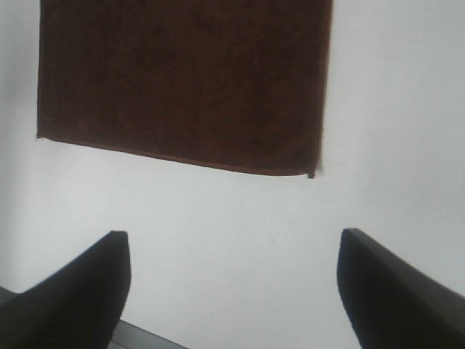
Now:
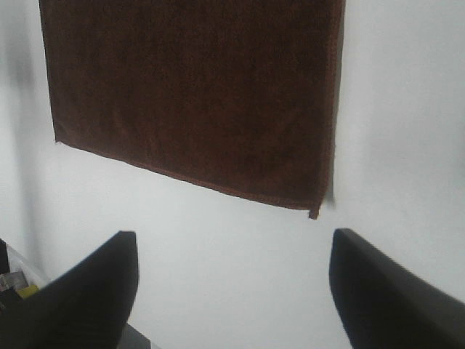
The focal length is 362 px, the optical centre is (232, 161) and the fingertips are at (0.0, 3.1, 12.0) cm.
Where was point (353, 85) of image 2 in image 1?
[337, 87]
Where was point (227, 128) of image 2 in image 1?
[236, 119]
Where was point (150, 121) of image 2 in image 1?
[159, 116]
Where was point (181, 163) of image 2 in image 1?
[188, 149]
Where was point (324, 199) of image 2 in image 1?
[317, 166]
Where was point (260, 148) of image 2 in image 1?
[265, 133]
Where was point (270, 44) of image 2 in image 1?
[275, 59]
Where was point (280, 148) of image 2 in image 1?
[282, 132]
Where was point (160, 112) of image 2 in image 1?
[171, 108]
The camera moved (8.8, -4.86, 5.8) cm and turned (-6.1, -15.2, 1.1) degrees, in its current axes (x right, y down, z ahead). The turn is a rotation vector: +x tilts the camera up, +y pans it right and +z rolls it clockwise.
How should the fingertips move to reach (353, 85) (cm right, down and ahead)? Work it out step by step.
In image 1: (337, 87)
Lens distortion: small
Without the rotation = (337, 87) rotated by (6.1, 15.2, -1.1) degrees = (456, 30)
Disparity in x = 456 − 353 = 103 px
Pixels from centre = 456 − 232 = 224 px
Depth = (focal length × move right − pixels from centre × move ahead) ÷ disparity = (362 × 8.8 − 224 × 5.8) ÷ 103 = (3185.6 − 1299.2) ÷ 103 = 1886.4 ÷ 103 = 18.3 cm
Right of the camera = (x − centre x) × depth ÷ focal length = (353 − 232) × 18.3 ÷ 362 = 6.1 cm
Down from the camera = (y − centre y) × depth ÷ focal length = (85 − 161) × 18.3 ÷ 362 = -3.8 cm
From the fingertips = (right, down, depth) − fingertips = (6.1, -3.8, 18.3) − (0.0, 3.1, 12.0) = (6.1, -6.9, 6.3) cm
Between the fingers? no
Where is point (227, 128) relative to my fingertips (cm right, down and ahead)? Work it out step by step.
In image 1: (236, 119)
Lens distortion: small
Without the rotation = (236, 119) rotated by (6.1, 15.2, -1.1) degrees = (335, 76)
Disparity in x = 335 − 227 = 108 px
Pixels from centre = 335 − 232 = 103 px
Depth = (focal length × move right − pixels from centre × move ahead) ÷ disparity = (362 × 8.8 − 103 × 5.8) ÷ 108 = (3185.6 − 597.4) ÷ 108 = 2588.2 ÷ 108 = 24.0 cm
Right of the camera = (x − centre x) × depth ÷ focal length = (227 − 232) × 24.0 ÷ 362 = -0.3 cm
Down from the camera = (y − centre y) × depth ÷ focal length = (128 − 161) × 24.0 ÷ 362 = -2.2 cm
From the fingertips = (right, down, depth) − fingertips = (-0.3, -2.2, 24.0) − (0.0, 3.1, 12.0) = (-0.3, -5.3, 12.0) cm
Between the fingers? no
